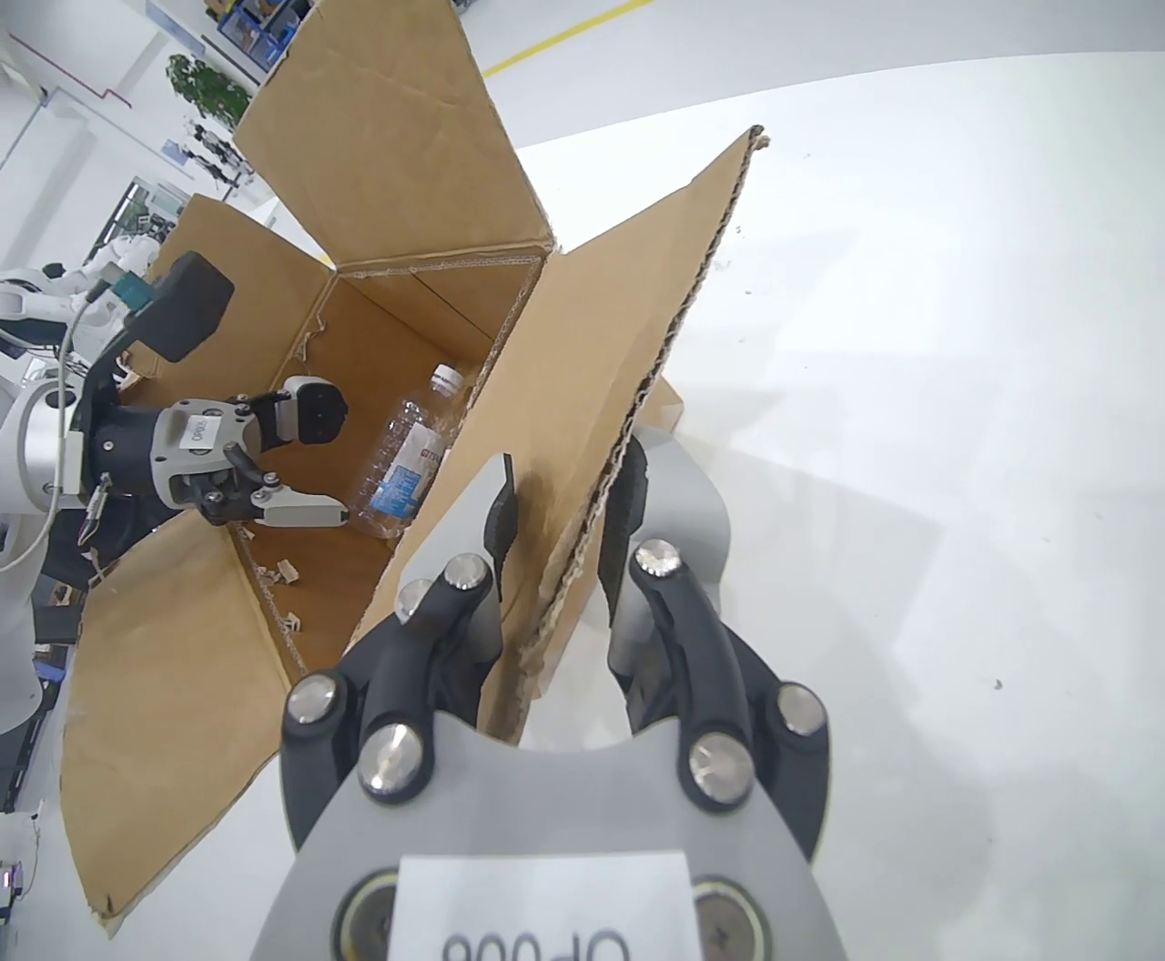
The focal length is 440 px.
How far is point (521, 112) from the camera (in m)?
2.131
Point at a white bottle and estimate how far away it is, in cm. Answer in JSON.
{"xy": [398, 479], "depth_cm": 39.0}
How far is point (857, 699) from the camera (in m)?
0.198
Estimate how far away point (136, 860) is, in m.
0.170
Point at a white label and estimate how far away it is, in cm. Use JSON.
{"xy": [604, 905], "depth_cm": 4.5}
